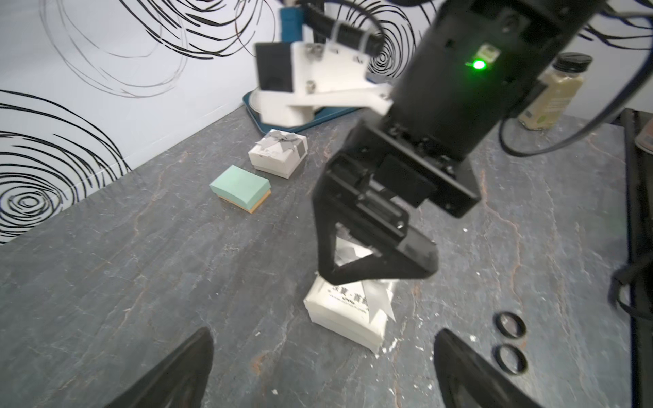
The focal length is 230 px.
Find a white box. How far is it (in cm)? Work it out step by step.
Position in the image: (277, 159)
Edges: (255, 145), (302, 159)
Size in the image = sqrt((302 - 255)**2 + (159 - 145)**2) = 49 px
Actual size ~ 8.3 cm
Distance from the camera = focal length * actual size / size in the image = 230 * 8.3 / 49 = 39.0 cm
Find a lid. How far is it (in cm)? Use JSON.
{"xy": [570, 61], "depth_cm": 34.7}
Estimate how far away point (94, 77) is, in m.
0.391
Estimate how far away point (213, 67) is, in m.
0.527
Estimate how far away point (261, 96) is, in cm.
15.2
